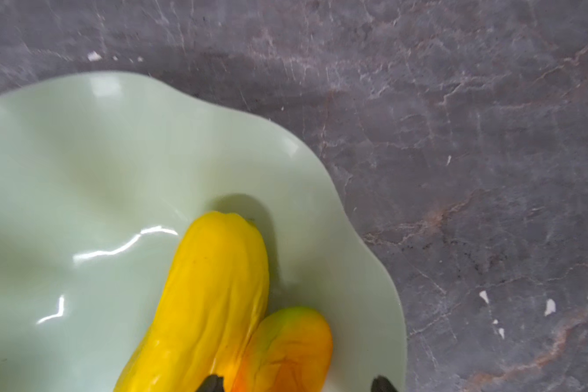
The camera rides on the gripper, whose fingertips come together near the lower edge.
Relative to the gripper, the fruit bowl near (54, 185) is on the left.
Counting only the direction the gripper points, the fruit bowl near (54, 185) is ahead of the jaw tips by 6 cm.
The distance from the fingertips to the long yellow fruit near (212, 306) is 5 cm.
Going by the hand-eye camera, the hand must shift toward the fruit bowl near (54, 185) up.
